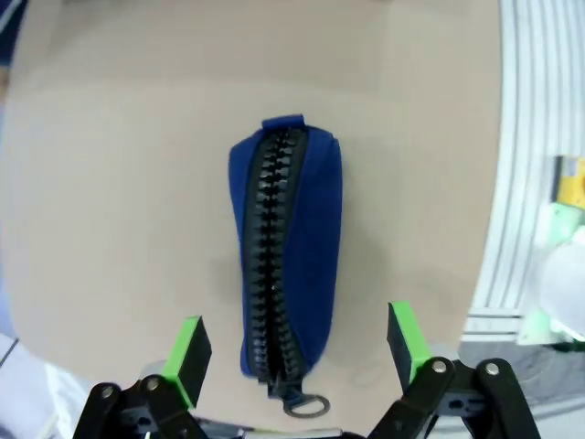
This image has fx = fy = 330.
Prompt: What is the depth value of the pouch at [288, 265]? Answer in millimetres.
Response: 216

Prompt: Compute the depth of pixel [490, 288] in camera coordinates. Answer in millimetres.
Response: 435

Prompt: Give me the range from the camera to pixel [119, 70]. Answer in millimetres.
Response: 291

Prompt: How far does pixel [355, 140] lie from the point of view of this shot? Answer in millimetres.
Response: 290

Prompt: Depth of pixel [479, 337] minus depth of pixel [257, 232]? Answer in millimetres.
Response: 247

